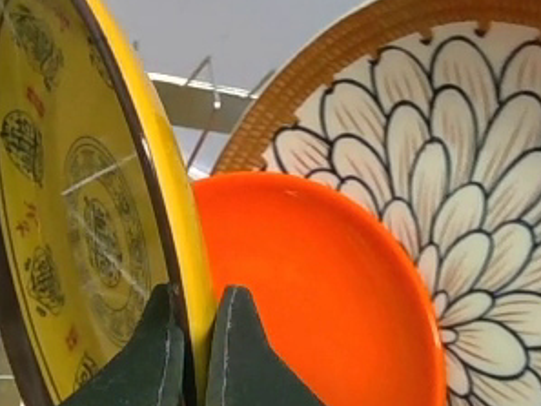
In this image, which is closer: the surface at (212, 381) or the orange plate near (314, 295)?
The surface at (212, 381)
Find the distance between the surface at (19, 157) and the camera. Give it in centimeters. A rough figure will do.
22 centimeters
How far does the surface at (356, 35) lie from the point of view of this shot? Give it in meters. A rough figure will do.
0.24 meters
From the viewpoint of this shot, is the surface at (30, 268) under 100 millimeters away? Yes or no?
No
